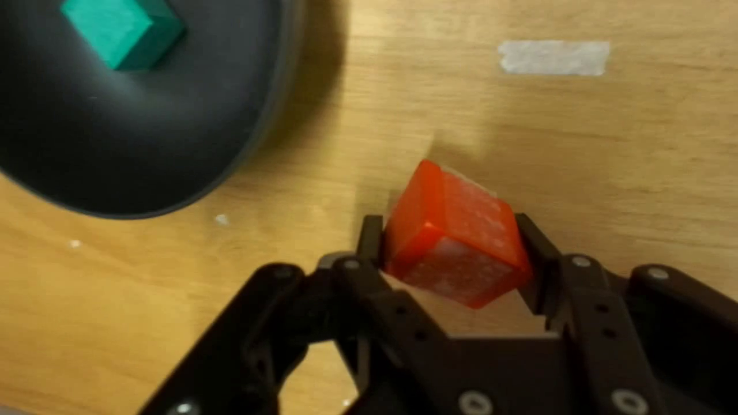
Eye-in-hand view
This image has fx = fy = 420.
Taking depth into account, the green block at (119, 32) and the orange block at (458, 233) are 0.17m apart.
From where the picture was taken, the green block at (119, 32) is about 0.18m away.
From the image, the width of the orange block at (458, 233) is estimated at 0.05m.
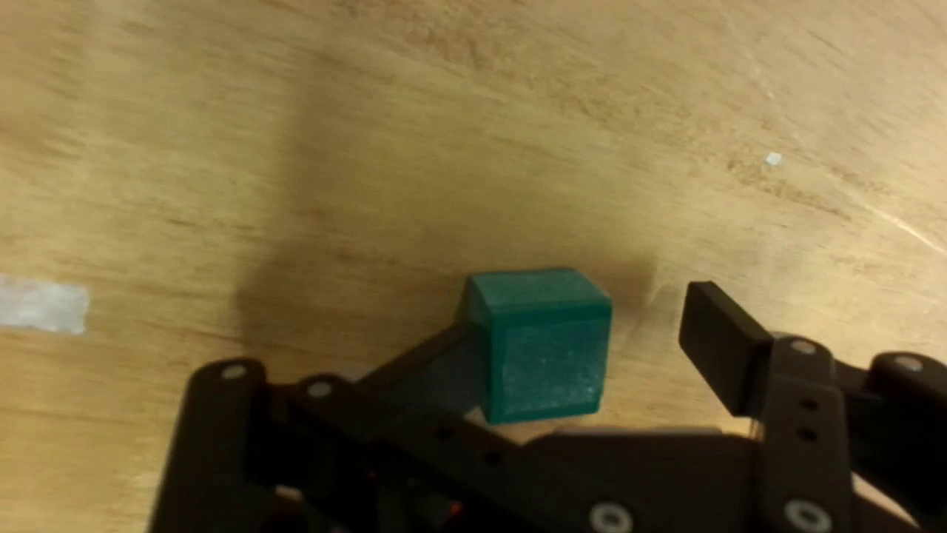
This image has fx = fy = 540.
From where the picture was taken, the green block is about 0.14m away.
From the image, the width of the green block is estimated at 0.03m.
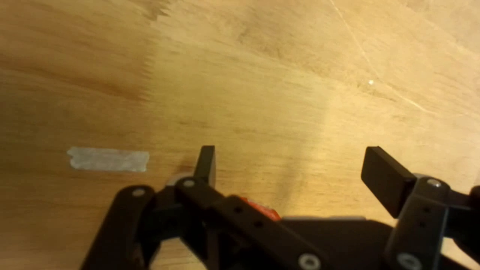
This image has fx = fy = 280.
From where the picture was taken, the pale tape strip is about 0.16m away.
